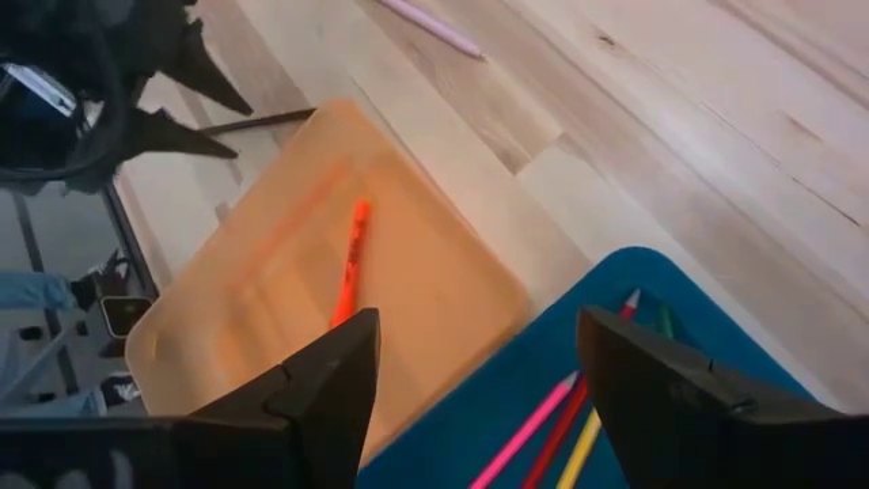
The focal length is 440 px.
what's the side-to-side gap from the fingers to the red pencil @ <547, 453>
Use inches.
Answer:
About 2.2 inches to the right.
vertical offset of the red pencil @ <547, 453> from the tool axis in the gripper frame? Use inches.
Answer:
The gripper's vertical error to the red pencil @ <547, 453>, expressed in its own frame, is 5.8 inches down.
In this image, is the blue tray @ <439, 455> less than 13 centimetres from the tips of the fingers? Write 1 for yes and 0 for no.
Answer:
0
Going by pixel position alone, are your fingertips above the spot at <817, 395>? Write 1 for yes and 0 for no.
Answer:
1.
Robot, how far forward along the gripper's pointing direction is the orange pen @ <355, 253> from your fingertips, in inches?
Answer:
8.4 inches more.
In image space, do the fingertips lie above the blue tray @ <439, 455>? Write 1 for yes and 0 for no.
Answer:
1.
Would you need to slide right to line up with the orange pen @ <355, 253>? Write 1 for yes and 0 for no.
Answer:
0
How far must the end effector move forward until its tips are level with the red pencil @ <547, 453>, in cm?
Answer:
Around 10.2 centimetres forward.
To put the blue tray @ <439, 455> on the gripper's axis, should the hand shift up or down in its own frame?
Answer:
To aim directly at the blue tray @ <439, 455>, the end effector must shift, in its own frame, down.
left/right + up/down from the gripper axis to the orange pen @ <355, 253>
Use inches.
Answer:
Move 2.8 inches to the left and 2.6 inches down.
